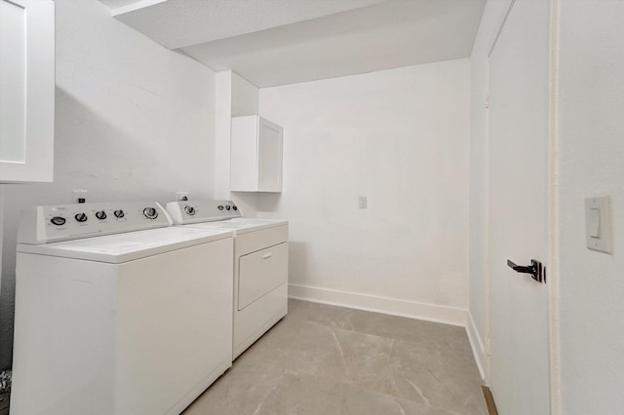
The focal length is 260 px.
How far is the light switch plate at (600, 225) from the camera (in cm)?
54.1
